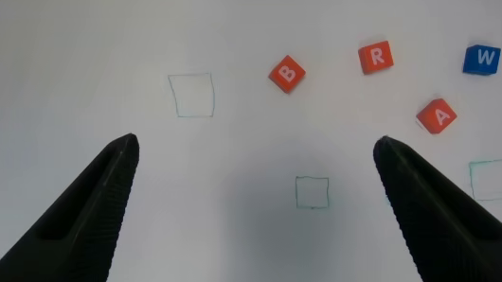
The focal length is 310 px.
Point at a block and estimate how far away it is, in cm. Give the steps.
Position in the image: (480, 63)
Edge pixels: (479, 74), (484, 45)
Size in the image = sqrt((484 - 479)^2 + (74 - 45)^2) = 29 px
Real size: about 3.3 cm
Distance = focal length * real size / size in the image = 310 * 3.3 / 29 = 35.3 cm
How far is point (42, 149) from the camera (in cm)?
35.1
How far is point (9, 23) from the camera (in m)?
0.343
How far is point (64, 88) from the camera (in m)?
0.349
